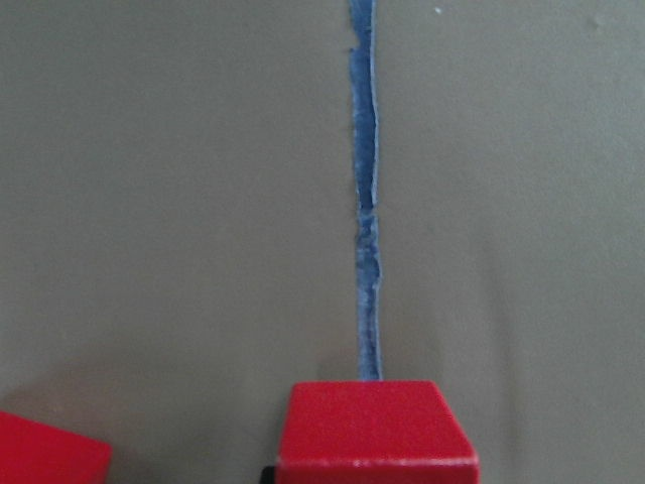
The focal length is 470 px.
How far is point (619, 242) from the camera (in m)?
0.168
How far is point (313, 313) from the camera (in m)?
0.169
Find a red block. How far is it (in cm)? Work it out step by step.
Pixel: (353, 433)
Opposite edges: (283, 432), (463, 432)
Apparent span = 463 − 283 = 180 px
Actual span ≈ 4.6 cm
Depth = focal length × actual span / apparent span = 470 × 4.6 / 180 = 12.0 cm
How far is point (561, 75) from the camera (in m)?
0.163
